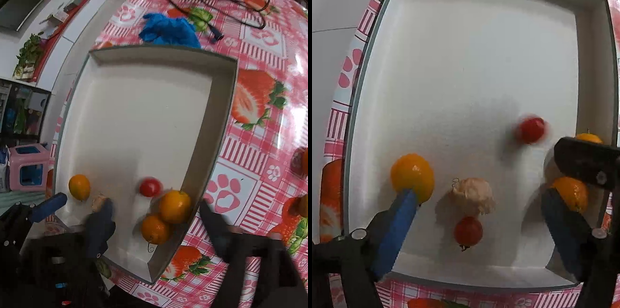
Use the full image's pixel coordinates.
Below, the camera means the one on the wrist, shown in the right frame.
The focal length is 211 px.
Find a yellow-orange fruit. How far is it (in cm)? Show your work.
Location: (412, 176)
Edges: (391, 166), (434, 187)
Span in the image = sqrt((434 - 391)**2 + (187 - 166)**2) = 48 px
Physical span ~ 3.5 cm
Depth = focal length * physical span / span in the image = 211 * 3.5 / 48 = 15.4 cm
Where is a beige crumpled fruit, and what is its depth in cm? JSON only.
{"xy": [472, 195], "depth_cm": 14.8}
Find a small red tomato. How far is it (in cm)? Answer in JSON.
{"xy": [468, 231], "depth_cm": 15.3}
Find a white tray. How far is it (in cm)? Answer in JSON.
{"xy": [483, 47], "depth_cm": 17.9}
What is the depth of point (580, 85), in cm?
18.1
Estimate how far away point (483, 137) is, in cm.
17.6
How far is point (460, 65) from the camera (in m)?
0.18
